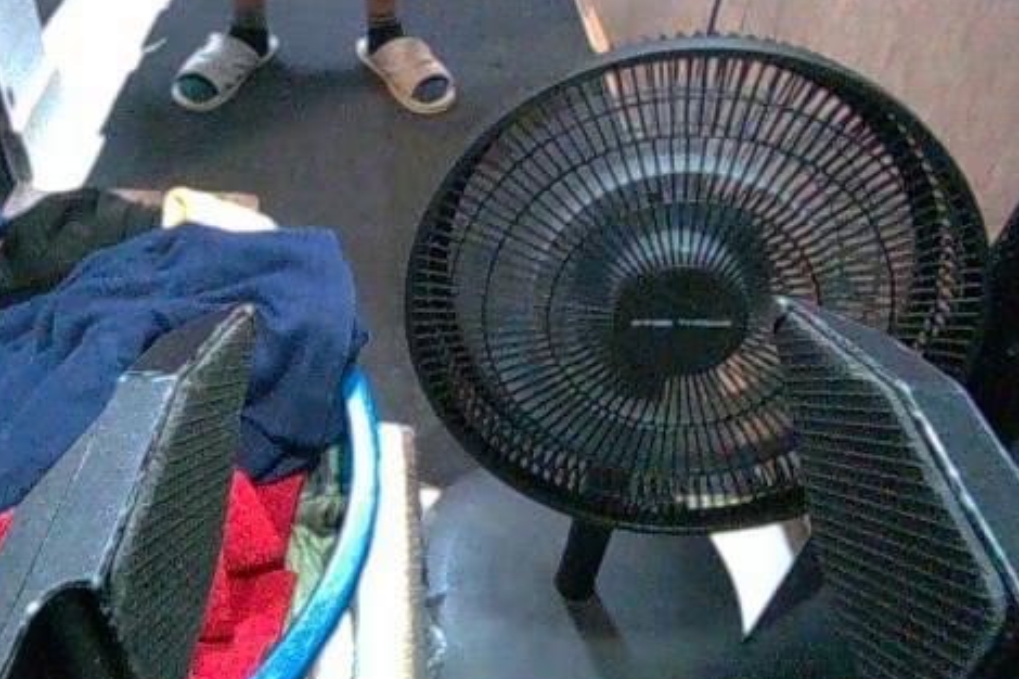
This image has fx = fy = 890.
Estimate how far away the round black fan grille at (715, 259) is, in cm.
52.3
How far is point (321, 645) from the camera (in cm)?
33.6
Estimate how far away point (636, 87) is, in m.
0.475
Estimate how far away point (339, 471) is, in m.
0.424
